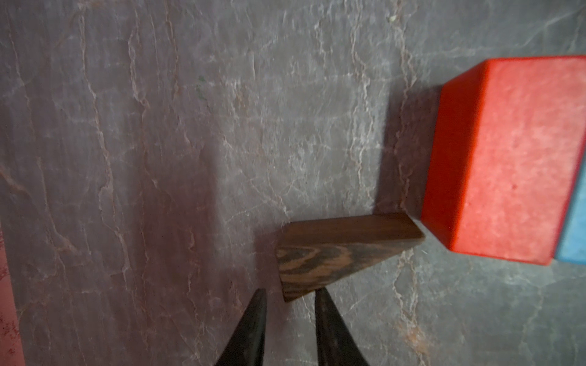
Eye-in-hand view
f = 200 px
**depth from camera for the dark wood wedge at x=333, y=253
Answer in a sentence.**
The estimated depth of the dark wood wedge at x=333, y=253 from the camera is 0.08m.

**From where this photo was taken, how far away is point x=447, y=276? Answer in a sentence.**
The camera sees point x=447, y=276 at a depth of 0.10m.

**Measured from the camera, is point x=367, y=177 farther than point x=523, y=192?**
Yes

